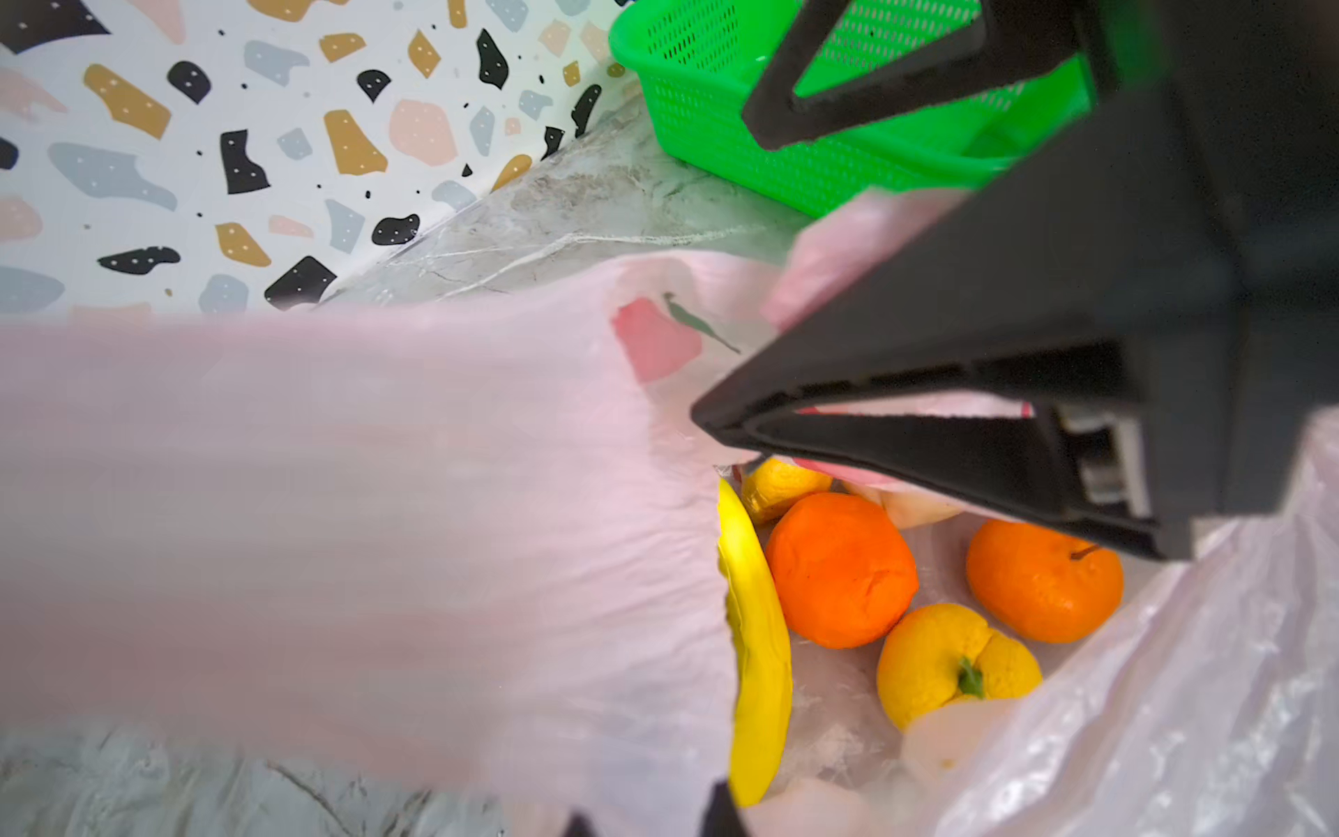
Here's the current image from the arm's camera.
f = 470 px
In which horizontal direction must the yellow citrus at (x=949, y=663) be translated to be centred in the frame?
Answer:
left
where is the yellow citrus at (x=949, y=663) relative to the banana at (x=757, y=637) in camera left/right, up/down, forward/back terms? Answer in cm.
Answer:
right: 8.0, down: 0.4, back: 1.7
